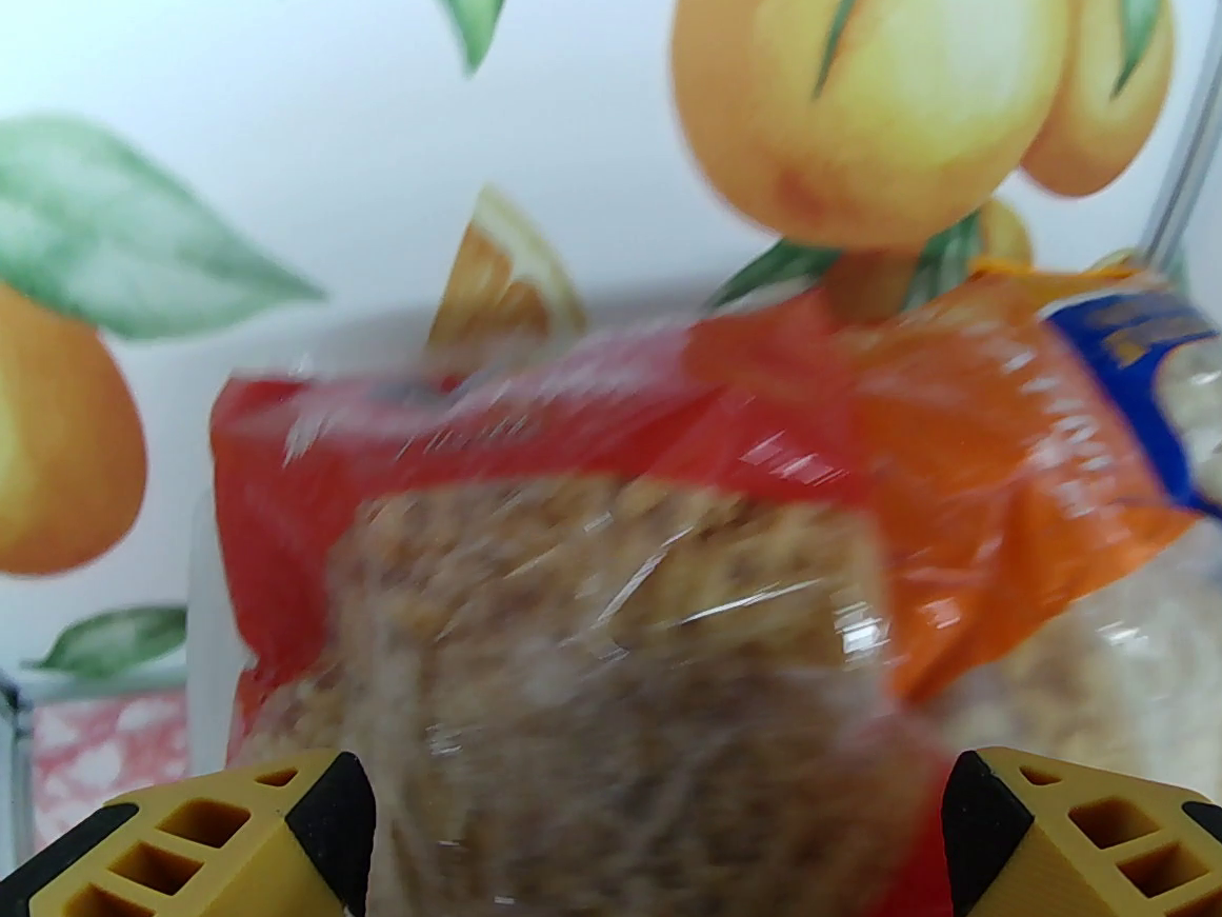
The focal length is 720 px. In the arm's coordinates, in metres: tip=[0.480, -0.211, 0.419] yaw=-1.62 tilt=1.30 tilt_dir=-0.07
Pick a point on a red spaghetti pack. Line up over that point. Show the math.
Red spaghetti pack: pixel (657, 578)
Spot straight below the gripper: (606, 816)
Error right in the picture ≈ 0.008 m
Error up in the picture ≈ 0.040 m
Picture right, in the arm's axes = (cos(yaw), sin(yaw)) = (cos(-1.62), sin(-1.62)) = (-0.049, -0.999)
Picture up, in the arm's axes = (-sin(yaw), cos(yaw)) = (0.999, -0.049)
Move = error right · picture right + error up · picture up = 0.008 · (-0.049, -0.999) + 0.040 · (0.999, -0.049) = (0.040, -0.010) m
Goal = tip + move = (0.480, -0.211) + (0.040, -0.010) = (0.520, -0.221) m
Length of the move = √(0.040² + (-0.010)²) = 0.041 m
Already lined up (within 0.02 m)? 0.041 ≥ 0.02, so no
